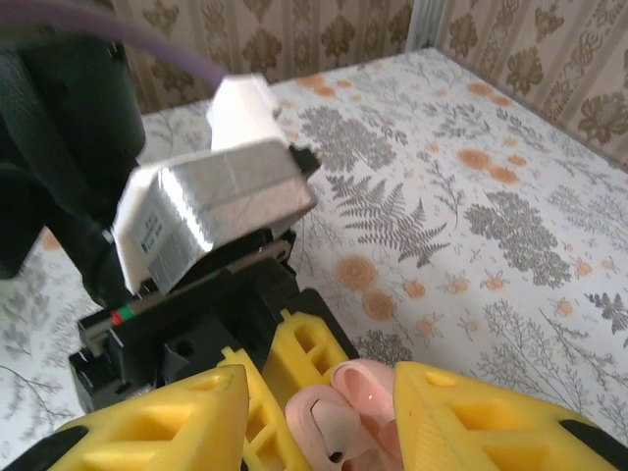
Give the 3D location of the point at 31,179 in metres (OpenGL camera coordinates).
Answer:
(-0.124, 0.024, -0.164)

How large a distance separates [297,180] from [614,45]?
0.576 meters

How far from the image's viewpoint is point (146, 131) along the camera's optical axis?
50.3cm

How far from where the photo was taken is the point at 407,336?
0.326m

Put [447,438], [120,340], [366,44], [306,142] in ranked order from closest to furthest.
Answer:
[447,438] → [120,340] → [306,142] → [366,44]

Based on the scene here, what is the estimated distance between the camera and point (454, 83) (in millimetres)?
607

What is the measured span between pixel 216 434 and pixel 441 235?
1.202ft

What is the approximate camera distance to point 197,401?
7.1cm

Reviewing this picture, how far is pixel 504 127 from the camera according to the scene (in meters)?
0.533

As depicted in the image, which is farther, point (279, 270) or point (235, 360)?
point (279, 270)

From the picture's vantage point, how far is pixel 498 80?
64.1cm

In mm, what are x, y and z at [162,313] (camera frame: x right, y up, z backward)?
(-53, -27, -130)

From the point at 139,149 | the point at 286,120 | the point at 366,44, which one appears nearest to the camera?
the point at 139,149

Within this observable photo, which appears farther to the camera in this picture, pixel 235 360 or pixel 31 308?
pixel 31 308

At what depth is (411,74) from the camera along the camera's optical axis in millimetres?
623

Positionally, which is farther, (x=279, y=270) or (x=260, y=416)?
(x=279, y=270)

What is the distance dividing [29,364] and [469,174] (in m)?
0.479

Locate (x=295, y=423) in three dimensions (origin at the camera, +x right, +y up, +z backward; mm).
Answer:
(-7, -62, -126)

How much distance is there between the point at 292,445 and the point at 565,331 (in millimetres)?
307

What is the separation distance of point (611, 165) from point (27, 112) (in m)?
0.594

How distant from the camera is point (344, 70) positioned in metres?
0.625

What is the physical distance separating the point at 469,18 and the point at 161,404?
2.516 feet

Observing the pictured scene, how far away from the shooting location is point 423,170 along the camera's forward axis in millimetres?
466
